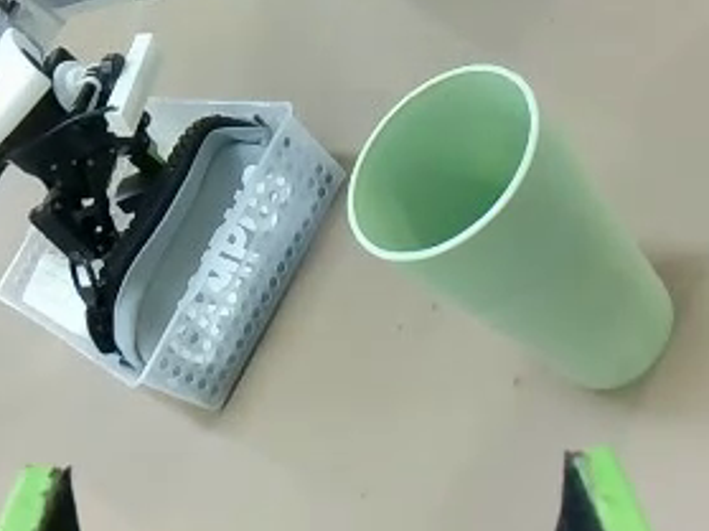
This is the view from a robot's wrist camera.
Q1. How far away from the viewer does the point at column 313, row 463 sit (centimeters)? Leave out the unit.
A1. 53.0

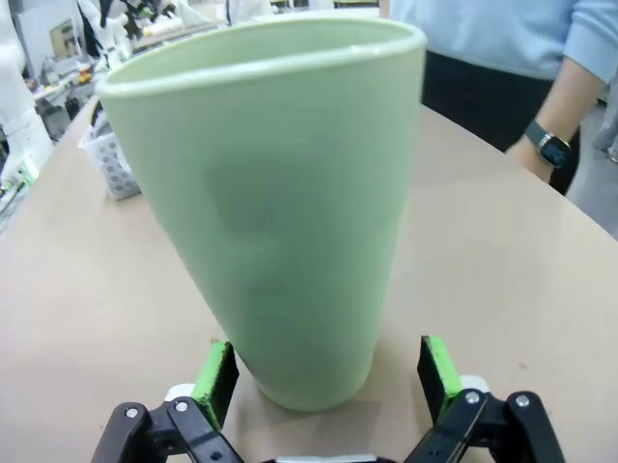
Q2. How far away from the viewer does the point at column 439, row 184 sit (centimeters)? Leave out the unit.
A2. 29.8

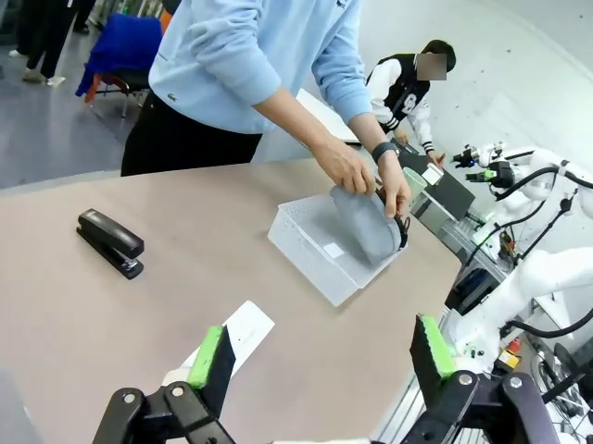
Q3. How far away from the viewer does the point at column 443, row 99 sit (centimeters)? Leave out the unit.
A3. 278.6

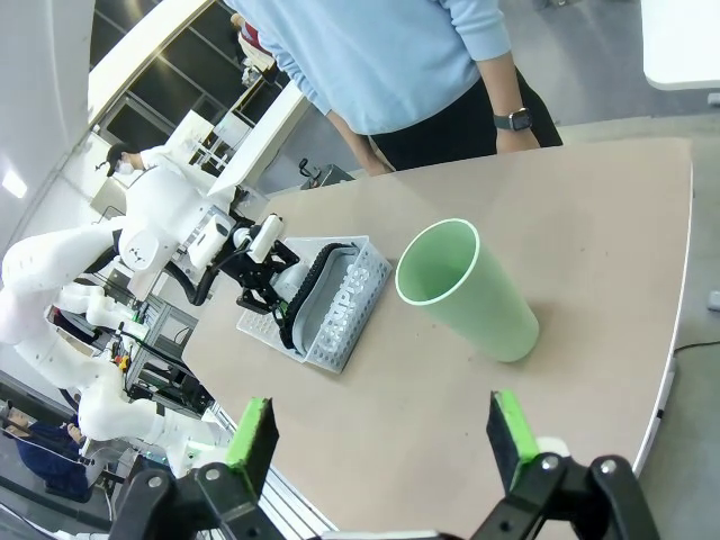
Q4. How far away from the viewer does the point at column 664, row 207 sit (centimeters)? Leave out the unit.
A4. 35.9

